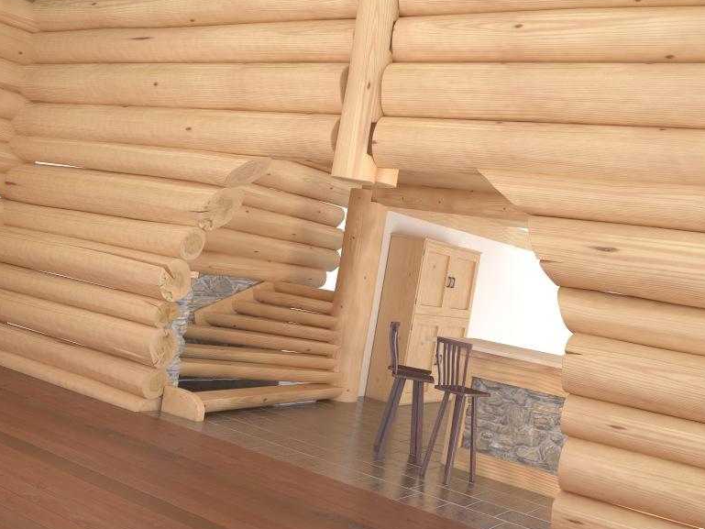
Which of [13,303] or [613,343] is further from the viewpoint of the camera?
[13,303]

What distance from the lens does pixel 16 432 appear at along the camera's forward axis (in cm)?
690

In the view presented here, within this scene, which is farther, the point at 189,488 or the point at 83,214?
the point at 83,214

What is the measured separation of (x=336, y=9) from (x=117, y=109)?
9.80 ft

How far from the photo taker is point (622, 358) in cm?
564

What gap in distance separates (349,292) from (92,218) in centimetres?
351

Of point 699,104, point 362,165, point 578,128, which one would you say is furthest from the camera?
point 362,165

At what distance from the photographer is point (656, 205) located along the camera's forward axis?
5.67m

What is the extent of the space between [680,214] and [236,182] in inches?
171

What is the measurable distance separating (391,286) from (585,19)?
6109 mm

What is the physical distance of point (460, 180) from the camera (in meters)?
9.47

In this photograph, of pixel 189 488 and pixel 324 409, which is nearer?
pixel 189 488

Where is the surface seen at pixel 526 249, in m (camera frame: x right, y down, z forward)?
(3.42, -0.29, 15.87)

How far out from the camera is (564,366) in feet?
19.2

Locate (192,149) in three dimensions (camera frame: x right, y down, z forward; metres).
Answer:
(-1.64, -1.18, 8.48)

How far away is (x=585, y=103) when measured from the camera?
6043mm

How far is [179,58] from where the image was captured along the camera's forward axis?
8756 millimetres

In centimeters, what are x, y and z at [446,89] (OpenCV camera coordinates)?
(78, -144, 671)

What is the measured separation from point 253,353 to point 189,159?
293cm

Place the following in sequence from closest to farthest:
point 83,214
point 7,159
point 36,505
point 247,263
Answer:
1. point 36,505
2. point 83,214
3. point 7,159
4. point 247,263

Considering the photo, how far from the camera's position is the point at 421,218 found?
40.9 ft

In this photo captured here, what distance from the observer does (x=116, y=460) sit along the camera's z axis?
6.52 m

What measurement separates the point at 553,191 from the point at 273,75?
307 cm
